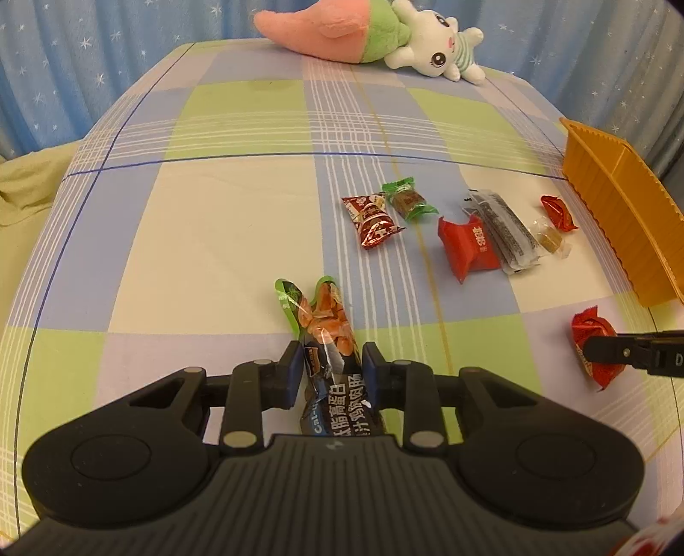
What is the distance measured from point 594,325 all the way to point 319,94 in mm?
383

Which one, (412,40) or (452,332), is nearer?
(452,332)

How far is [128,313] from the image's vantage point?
0.184m

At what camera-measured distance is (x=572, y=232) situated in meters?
0.276

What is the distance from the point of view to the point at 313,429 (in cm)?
13.1

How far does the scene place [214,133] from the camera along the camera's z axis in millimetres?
295

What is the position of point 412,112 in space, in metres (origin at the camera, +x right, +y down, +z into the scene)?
(0.098, -0.199, 0.358)

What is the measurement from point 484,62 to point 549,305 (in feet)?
2.247

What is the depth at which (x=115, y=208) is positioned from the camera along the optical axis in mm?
231

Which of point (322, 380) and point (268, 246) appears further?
point (268, 246)

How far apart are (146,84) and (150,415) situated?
504 millimetres

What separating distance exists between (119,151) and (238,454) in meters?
0.349

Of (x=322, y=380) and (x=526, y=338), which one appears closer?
(x=322, y=380)

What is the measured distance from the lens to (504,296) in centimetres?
22.1

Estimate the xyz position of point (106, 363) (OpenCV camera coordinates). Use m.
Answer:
(-0.147, 0.059, 0.162)

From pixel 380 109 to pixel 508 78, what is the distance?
0.460 meters

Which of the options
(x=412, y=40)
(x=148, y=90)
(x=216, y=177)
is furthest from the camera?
(x=412, y=40)

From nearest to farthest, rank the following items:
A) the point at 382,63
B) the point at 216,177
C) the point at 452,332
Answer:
1. the point at 452,332
2. the point at 216,177
3. the point at 382,63

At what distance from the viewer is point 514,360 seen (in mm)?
192

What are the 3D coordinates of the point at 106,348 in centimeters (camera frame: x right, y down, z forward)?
(-15.0, 5.1, 16.8)

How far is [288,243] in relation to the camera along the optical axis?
0.228 metres

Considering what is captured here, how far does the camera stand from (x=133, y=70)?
0.556 meters

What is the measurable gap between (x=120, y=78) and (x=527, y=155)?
0.885m
